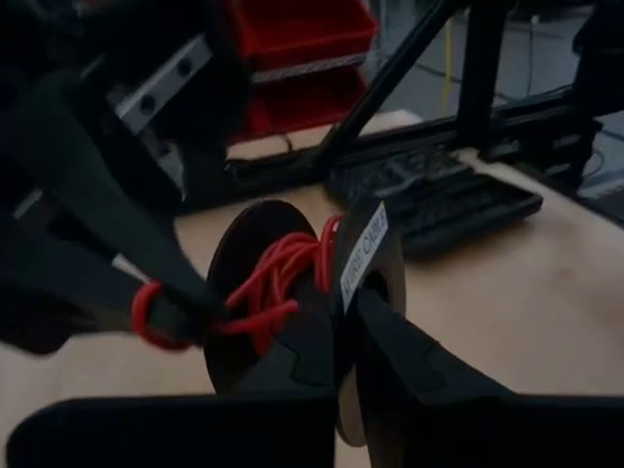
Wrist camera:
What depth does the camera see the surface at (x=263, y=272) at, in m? 0.118m
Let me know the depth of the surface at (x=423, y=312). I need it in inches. 13.3in
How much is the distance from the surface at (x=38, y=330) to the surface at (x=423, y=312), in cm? 27.7cm
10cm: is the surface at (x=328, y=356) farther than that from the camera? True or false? false
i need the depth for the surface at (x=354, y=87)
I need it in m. 2.079m
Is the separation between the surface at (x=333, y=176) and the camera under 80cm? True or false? true
